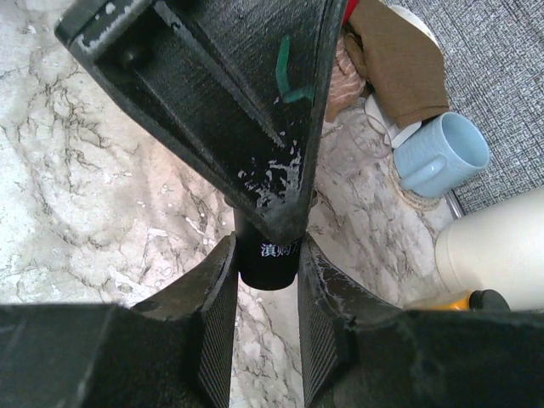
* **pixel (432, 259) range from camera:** 18.2 inches
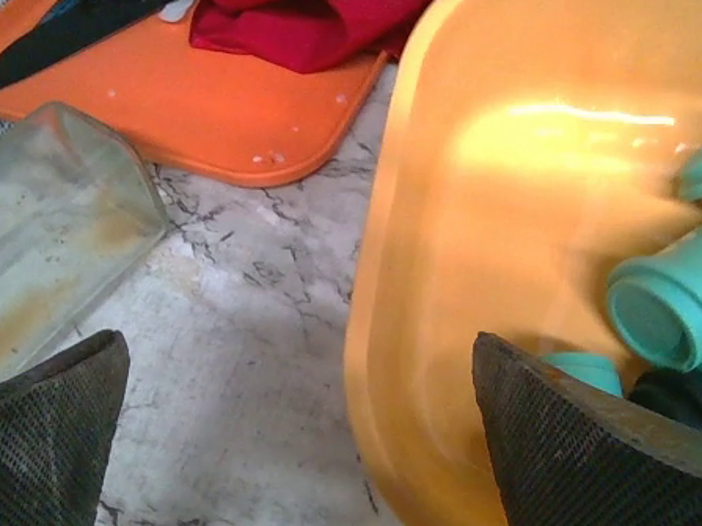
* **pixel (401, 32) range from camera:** 10.8 inches
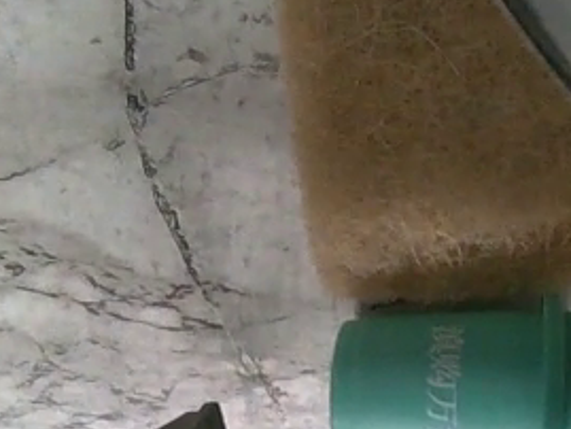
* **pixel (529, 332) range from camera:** 5.2 inches
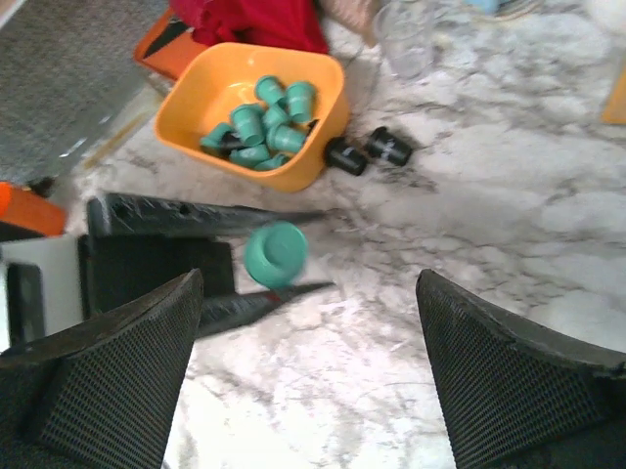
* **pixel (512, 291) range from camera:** 13.0 inches
